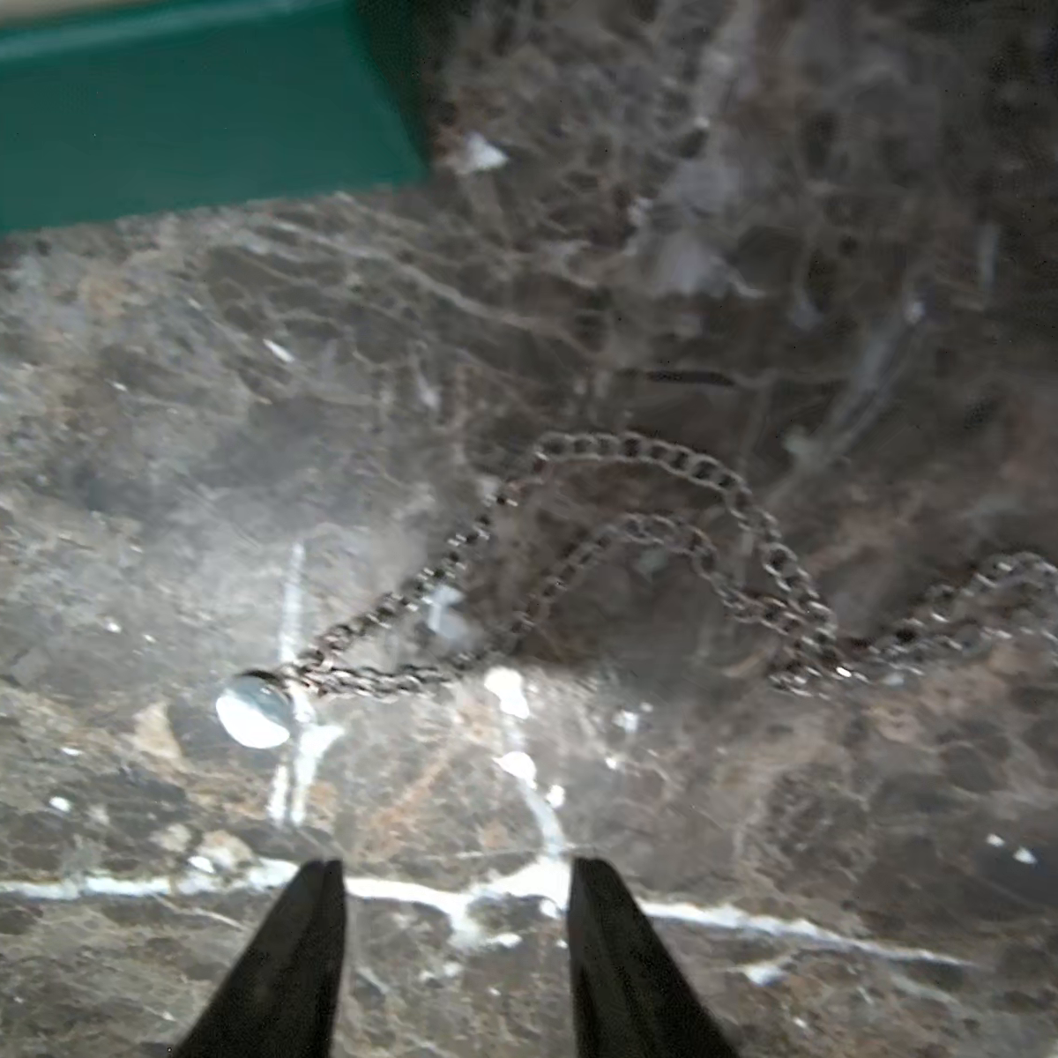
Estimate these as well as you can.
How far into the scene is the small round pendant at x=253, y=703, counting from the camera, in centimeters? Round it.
14cm
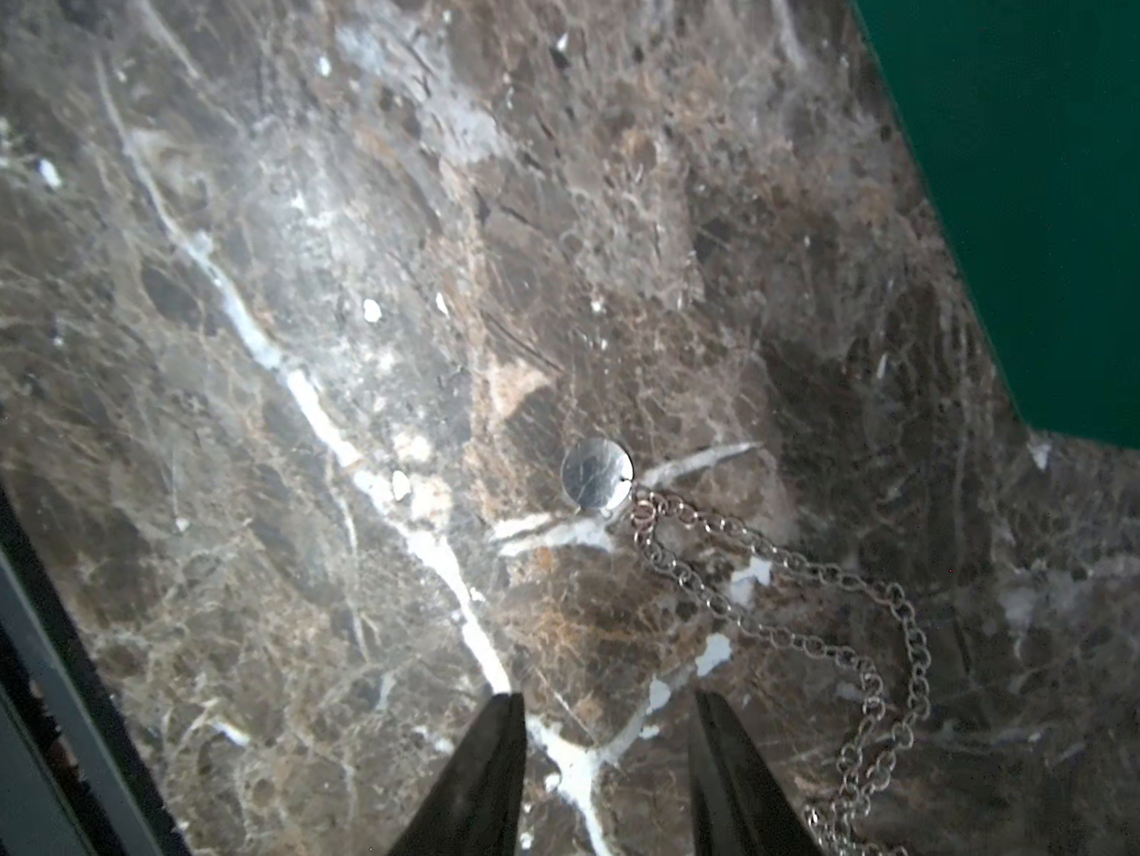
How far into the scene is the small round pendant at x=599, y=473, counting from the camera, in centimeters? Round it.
13cm
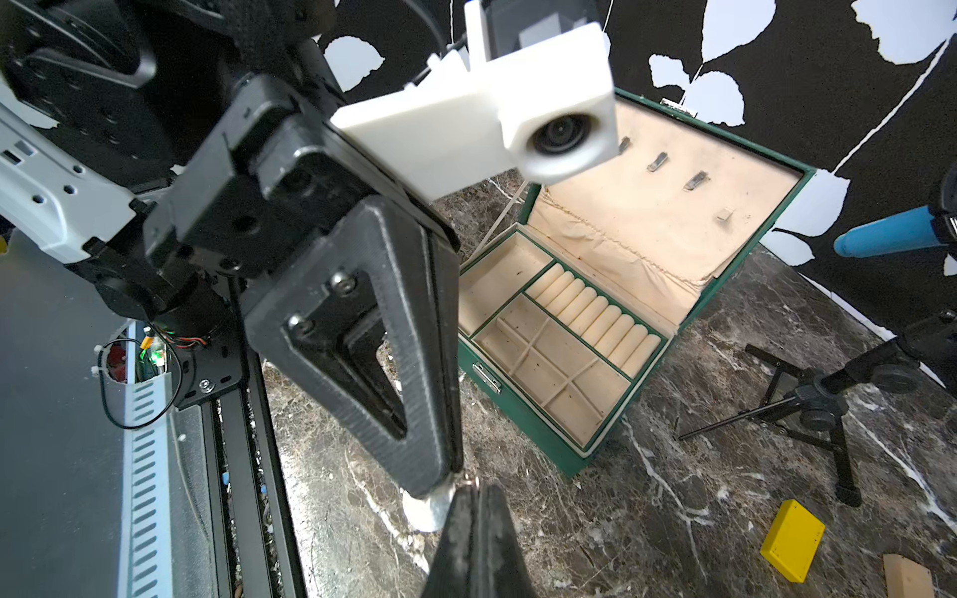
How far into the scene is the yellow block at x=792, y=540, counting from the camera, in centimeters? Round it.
30cm
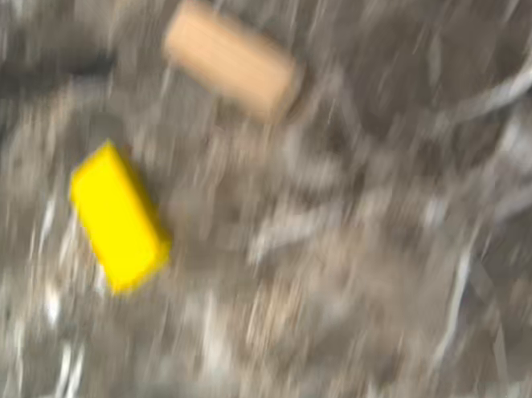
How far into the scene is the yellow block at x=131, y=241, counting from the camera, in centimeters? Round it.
26cm
